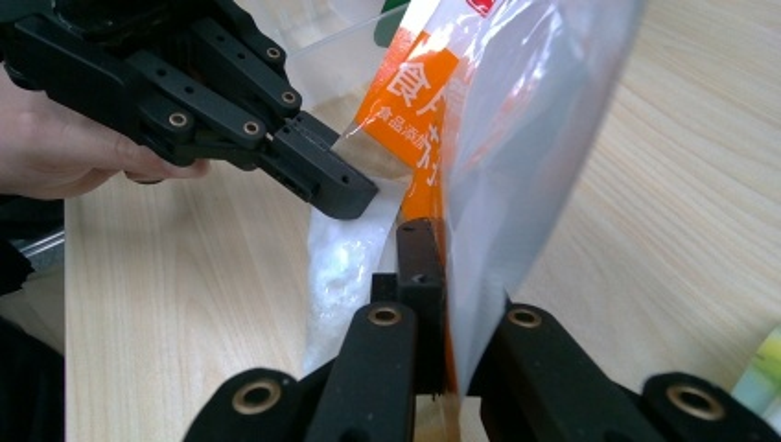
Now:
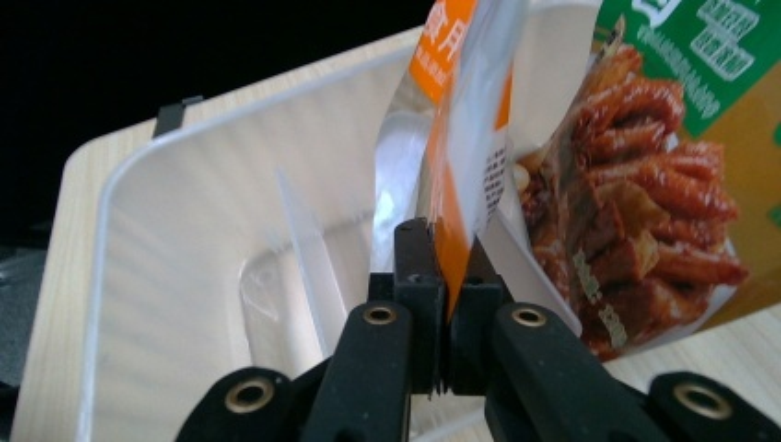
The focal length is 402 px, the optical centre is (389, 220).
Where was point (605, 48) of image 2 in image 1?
out of view
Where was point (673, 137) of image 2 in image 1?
out of view
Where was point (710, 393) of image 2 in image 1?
on the gripper
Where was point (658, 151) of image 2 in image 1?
out of view
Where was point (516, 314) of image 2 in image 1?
on the gripper
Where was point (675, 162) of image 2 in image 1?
out of view
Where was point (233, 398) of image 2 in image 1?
on the gripper
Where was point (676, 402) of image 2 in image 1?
on the gripper
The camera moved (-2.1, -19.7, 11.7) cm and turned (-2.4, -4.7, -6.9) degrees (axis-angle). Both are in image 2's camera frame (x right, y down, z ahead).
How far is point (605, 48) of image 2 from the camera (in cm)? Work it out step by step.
Match in image 1: out of view, so can't triangulate
Depth ≈ 17.2 cm
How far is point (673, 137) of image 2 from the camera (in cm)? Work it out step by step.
Match in image 1: out of view, so can't triangulate
Depth ≈ 12.6 cm
